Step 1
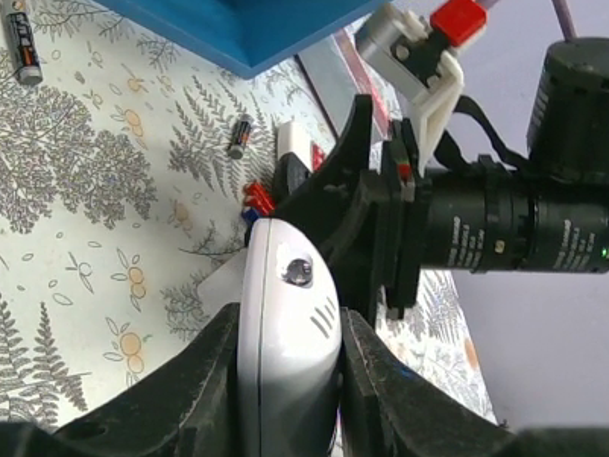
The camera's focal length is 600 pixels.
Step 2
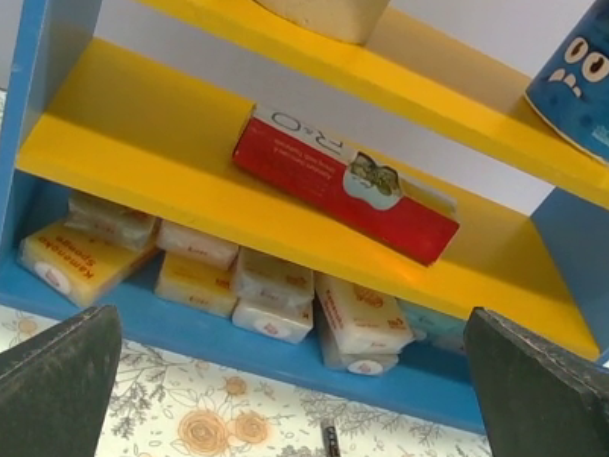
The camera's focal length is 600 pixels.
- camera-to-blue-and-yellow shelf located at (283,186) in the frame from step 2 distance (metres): 0.47
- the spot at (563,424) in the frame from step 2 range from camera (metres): 0.09
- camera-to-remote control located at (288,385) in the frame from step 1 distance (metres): 0.10
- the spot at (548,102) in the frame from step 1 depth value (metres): 0.28
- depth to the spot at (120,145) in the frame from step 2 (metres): 0.43
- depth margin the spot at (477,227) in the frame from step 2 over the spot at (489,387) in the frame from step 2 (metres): 0.45
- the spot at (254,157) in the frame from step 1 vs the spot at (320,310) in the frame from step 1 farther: spot at (254,157) in the frame from step 1
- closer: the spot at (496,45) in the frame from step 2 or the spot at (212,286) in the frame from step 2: spot at (212,286) in the frame from step 2
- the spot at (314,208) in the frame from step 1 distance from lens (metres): 0.36
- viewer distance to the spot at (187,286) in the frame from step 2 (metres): 0.50
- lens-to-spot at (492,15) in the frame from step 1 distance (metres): 0.84
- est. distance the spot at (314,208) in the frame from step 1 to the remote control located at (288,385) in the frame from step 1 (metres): 0.26
